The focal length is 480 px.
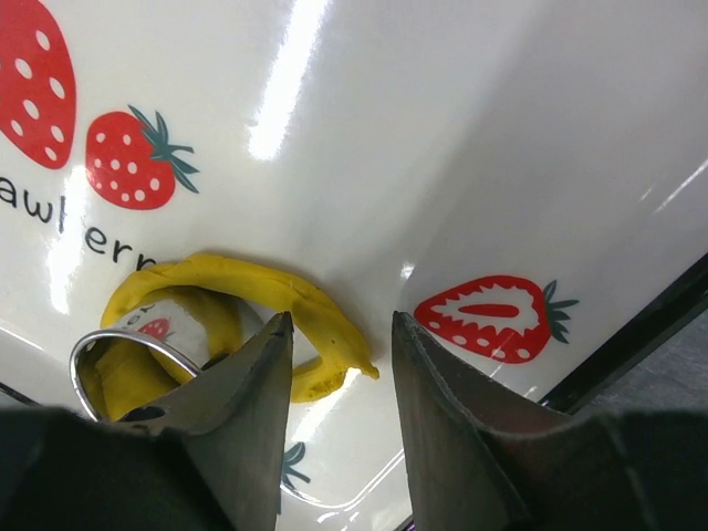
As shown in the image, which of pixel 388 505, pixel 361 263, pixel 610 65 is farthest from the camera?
pixel 388 505

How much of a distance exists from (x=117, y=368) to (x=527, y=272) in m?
0.14

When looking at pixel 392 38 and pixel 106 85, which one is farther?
pixel 106 85

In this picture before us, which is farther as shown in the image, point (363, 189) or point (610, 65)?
point (363, 189)

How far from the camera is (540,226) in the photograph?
12.4 centimetres

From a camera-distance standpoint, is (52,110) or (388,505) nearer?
(52,110)

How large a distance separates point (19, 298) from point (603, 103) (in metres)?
0.23

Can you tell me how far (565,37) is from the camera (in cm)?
10.1

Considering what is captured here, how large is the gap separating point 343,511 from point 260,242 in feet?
0.44

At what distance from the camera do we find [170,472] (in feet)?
0.16

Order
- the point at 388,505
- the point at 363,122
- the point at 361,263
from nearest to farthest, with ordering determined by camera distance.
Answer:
the point at 363,122 → the point at 361,263 → the point at 388,505

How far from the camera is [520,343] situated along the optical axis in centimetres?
14.3

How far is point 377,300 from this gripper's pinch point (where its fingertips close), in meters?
0.01

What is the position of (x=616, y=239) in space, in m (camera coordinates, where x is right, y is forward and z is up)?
(0.066, 0.120, 0.007)

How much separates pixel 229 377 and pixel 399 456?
0.12 metres

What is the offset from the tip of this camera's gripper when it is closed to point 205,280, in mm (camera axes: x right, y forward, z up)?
(-47, 9, 13)

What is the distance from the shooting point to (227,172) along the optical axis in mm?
141

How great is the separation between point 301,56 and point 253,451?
0.301 ft

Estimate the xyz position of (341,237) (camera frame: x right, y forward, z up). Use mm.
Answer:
(-4, 142, 8)

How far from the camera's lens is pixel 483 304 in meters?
0.14

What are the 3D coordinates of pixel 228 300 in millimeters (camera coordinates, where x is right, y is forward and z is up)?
(-43, 165, -12)

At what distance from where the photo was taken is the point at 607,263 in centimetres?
12.4

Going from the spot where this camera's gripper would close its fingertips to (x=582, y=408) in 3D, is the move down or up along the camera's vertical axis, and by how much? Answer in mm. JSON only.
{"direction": "down", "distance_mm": 28}

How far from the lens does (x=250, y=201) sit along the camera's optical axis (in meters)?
0.14

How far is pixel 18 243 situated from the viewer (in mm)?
183

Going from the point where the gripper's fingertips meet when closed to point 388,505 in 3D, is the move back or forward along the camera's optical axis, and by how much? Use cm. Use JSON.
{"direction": "forward", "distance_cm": 5.2}
